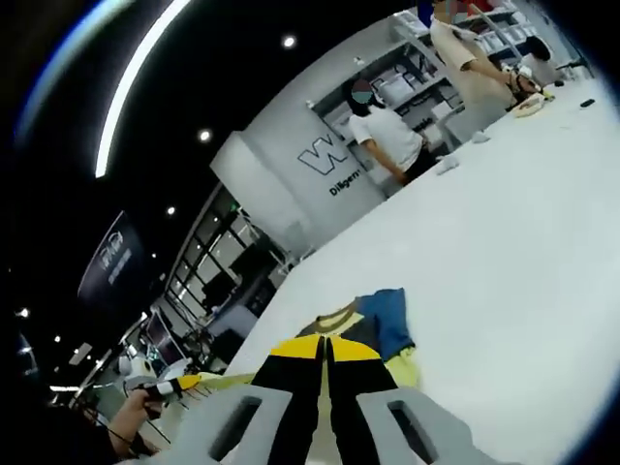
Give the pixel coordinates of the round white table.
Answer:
(504,223)

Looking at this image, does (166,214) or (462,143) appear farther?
(166,214)

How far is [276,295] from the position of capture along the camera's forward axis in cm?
103.3

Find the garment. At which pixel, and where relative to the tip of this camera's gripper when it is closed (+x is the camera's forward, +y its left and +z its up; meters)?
(378, 325), offset (0.193, -0.086, -0.087)

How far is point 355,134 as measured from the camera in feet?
4.532

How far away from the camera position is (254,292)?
2.337 m

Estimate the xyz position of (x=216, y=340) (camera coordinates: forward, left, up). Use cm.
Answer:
(229.0, 142.7, -134.0)

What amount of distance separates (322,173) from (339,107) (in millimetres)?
951

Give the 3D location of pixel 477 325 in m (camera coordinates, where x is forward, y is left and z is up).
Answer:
(0.183, -0.192, -0.103)

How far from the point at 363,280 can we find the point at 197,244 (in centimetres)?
470.8

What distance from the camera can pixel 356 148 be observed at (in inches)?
92.51

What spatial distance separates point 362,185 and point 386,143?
1.278m

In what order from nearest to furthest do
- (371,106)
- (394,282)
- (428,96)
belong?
(394,282) < (371,106) < (428,96)

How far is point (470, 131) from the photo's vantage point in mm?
783

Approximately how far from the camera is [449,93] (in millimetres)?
1741

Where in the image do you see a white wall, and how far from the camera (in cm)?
(291, 184), 277.3 cm

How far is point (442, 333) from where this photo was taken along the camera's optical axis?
0.718ft

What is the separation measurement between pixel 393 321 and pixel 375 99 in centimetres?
165.1

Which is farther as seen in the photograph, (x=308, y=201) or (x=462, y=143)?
(x=308, y=201)

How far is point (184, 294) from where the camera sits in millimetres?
4793
